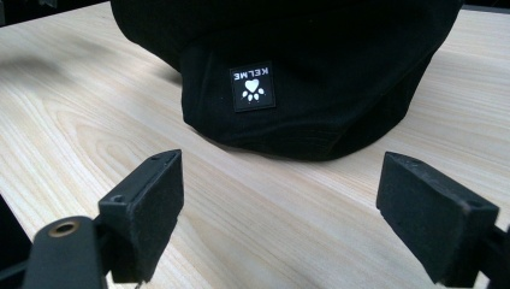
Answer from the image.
### Work out how far the black fabric hat at pixel 302,70 is from the small square black label at pixel 251,76. Answer in centimeters.
3.4 centimetres

### What gripper opening do I need for the small square black label? Answer in centimeters.
2.7 centimetres

### Looking at this photo, what's the depth of the small square black label? Answer in centimeters.
17.9 centimetres

